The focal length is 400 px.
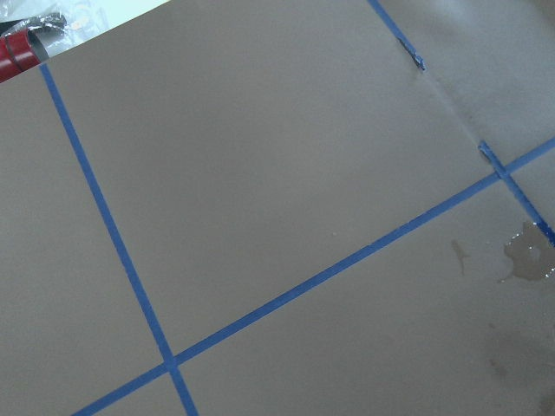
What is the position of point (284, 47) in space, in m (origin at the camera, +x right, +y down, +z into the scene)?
(0.009, -0.201, 0.495)

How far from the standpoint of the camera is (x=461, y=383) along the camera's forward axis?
383mm

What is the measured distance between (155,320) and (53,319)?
0.107m

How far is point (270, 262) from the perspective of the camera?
1.386 ft

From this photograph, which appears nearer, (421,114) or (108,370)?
(108,370)

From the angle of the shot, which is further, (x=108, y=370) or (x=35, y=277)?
(x=35, y=277)

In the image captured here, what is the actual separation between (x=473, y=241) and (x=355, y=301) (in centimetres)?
13.9

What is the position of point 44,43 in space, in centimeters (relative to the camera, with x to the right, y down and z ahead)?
(-32.3, -23.1, 55.6)

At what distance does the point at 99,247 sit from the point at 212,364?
174 mm

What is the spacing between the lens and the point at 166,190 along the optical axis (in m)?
0.449

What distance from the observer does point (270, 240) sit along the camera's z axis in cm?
42.9

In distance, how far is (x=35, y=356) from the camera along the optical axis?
0.405 metres

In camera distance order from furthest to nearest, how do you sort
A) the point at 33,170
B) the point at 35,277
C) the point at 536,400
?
the point at 33,170 → the point at 35,277 → the point at 536,400

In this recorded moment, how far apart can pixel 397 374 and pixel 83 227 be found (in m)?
0.360

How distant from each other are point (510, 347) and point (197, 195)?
353 millimetres

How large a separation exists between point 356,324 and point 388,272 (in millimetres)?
63

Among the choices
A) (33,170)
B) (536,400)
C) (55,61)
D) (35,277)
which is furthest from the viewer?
(55,61)

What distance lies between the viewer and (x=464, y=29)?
0.493 metres

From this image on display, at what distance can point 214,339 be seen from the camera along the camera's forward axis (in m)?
0.403

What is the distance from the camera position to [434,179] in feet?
1.446

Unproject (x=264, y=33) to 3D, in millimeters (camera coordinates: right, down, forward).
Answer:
(-16, -221, 502)

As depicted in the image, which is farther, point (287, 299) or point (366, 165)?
point (366, 165)

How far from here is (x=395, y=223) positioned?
429 mm
